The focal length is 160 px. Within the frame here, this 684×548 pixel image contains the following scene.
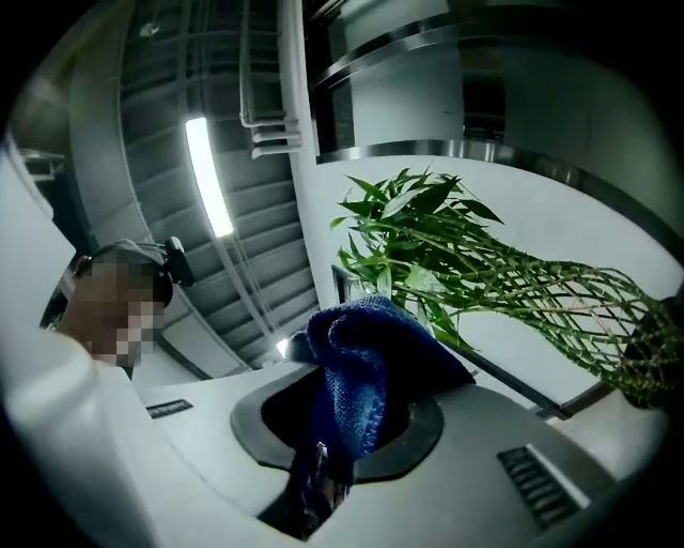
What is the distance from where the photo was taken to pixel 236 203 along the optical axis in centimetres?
172.2

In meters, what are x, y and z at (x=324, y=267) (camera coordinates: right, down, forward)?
(-0.231, -0.095, 2.371)

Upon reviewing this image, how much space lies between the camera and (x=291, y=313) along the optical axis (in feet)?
9.912

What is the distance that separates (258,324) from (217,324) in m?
0.675

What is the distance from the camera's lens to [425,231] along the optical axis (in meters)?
0.465

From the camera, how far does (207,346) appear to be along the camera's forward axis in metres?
1.777

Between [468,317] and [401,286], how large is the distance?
83.8cm

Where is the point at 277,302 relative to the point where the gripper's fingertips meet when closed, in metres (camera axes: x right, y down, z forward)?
(-1.093, 0.453, 2.611)

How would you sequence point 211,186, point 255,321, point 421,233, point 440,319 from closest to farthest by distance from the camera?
1. point 421,233
2. point 440,319
3. point 211,186
4. point 255,321

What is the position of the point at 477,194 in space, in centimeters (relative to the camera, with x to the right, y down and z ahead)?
(66.8, -38.6, 60.3)

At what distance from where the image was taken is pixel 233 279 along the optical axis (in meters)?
2.002

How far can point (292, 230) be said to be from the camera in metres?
2.364

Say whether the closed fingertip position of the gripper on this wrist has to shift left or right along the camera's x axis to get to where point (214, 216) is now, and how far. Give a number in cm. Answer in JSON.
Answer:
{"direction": "left", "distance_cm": 130.0}

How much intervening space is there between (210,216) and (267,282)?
1320 mm

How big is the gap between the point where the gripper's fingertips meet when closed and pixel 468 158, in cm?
95.8

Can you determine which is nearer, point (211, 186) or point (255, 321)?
point (211, 186)

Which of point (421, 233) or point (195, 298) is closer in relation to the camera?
point (421, 233)

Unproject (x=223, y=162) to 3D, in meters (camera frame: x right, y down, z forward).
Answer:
(-1.335, -1.280, 1.407)

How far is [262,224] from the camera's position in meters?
2.038

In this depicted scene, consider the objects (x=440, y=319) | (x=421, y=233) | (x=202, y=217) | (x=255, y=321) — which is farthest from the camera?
(x=255, y=321)

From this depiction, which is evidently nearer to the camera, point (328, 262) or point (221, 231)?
point (221, 231)

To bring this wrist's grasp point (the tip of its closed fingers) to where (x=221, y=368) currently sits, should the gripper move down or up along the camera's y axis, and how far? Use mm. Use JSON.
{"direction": "down", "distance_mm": 1479}

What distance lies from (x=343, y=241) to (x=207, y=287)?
193.3 cm

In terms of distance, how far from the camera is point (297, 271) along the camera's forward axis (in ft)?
8.992

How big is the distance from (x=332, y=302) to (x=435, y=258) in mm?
2291

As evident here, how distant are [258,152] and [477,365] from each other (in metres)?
2.814

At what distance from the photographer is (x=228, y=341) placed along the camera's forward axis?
2.343m
